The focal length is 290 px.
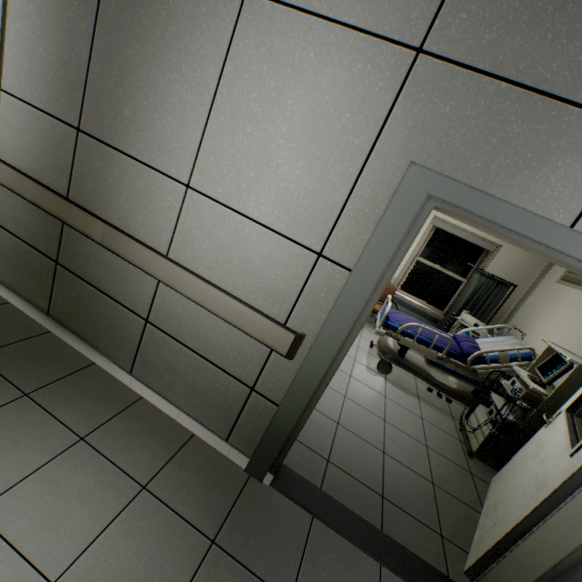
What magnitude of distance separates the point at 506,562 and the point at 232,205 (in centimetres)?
274

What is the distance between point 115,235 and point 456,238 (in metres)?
6.06

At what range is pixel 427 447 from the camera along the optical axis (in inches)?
125

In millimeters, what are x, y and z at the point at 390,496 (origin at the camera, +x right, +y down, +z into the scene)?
(820, 1689, 2396)

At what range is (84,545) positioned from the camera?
1.39 m

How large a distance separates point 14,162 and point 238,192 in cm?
190

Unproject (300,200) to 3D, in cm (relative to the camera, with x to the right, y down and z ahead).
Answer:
(5, -49, 158)

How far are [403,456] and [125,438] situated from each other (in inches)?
98.4

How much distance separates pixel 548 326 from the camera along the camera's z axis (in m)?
4.41

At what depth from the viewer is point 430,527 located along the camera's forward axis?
2.29 m

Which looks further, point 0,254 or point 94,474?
point 0,254

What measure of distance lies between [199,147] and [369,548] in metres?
2.75

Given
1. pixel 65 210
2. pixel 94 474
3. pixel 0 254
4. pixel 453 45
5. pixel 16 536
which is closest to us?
pixel 453 45

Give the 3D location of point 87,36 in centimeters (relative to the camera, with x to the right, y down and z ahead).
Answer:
(-124, -155, 178)

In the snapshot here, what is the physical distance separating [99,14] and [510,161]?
239 cm

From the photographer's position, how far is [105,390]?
2.16 meters

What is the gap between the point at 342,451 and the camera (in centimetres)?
261

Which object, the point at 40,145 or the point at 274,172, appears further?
the point at 40,145

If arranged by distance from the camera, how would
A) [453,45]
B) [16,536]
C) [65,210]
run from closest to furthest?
[453,45], [16,536], [65,210]

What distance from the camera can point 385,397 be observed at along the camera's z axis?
3.72 metres

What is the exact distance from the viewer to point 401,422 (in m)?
3.39

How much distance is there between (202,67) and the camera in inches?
62.9

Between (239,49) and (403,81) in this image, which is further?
(239,49)
